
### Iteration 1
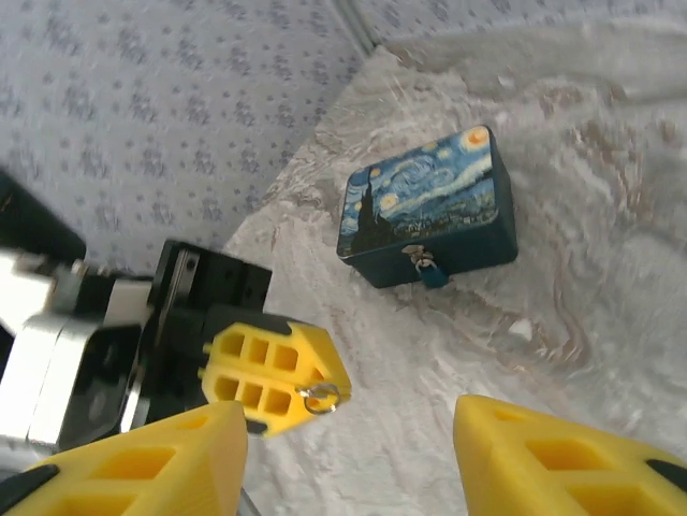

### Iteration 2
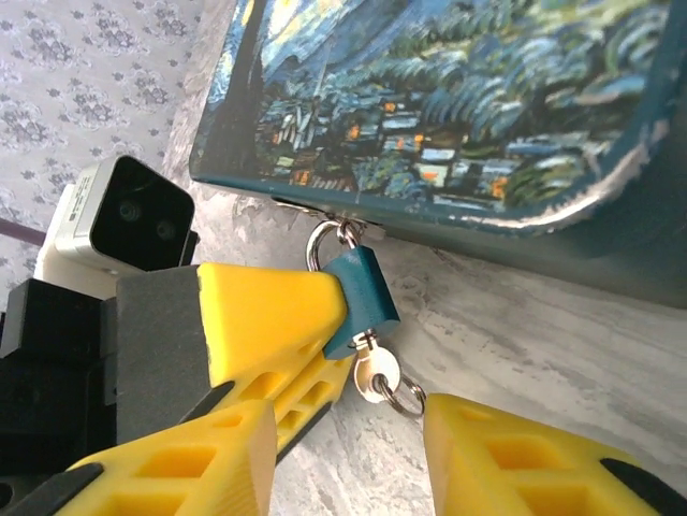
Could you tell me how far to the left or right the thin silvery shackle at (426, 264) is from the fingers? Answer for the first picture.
right: 81 millimeters
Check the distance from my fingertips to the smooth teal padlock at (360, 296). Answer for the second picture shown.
34 millimeters
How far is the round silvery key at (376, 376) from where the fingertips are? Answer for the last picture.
21 millimeters
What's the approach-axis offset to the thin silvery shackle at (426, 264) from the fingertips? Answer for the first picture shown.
314 millimeters
